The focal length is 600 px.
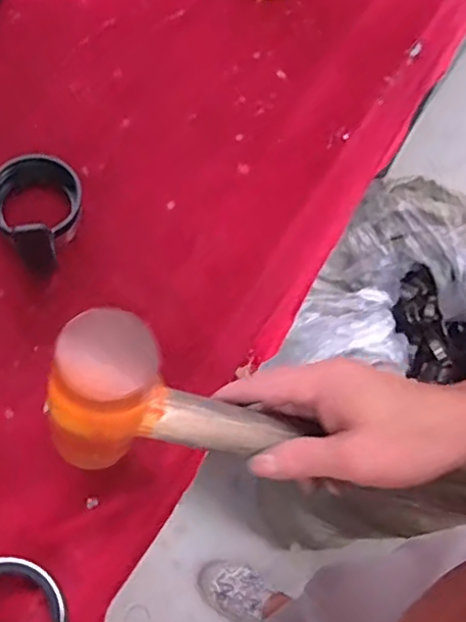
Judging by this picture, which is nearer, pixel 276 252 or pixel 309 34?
pixel 276 252

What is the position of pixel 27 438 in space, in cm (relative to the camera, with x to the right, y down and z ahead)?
(-14.0, 8.7, 38.1)

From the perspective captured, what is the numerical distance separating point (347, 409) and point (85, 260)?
9.40 inches

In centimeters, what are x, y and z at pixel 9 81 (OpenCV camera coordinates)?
(-19.5, -19.5, 53.2)

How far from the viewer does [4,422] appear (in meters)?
0.387

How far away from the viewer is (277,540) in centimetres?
105.2

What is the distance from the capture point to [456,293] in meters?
0.821

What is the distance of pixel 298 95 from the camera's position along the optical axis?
22.36 inches

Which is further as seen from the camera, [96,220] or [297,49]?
[297,49]

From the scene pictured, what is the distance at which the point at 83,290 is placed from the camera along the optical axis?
1.438 feet

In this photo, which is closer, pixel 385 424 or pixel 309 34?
pixel 385 424

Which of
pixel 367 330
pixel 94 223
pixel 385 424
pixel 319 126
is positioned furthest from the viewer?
pixel 367 330

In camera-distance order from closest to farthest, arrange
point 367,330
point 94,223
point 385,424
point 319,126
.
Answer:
point 385,424
point 94,223
point 319,126
point 367,330

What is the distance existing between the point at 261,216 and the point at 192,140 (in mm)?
93

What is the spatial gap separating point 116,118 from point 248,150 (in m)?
0.114

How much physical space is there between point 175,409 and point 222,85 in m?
0.346

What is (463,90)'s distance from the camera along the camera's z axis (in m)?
1.737

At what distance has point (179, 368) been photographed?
1.455 feet

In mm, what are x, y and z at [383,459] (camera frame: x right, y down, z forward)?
(71, 73, 293)

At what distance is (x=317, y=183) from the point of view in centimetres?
52.9

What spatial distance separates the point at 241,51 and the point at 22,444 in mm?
398

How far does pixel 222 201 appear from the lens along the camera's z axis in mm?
495

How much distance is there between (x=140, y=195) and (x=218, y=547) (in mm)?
776
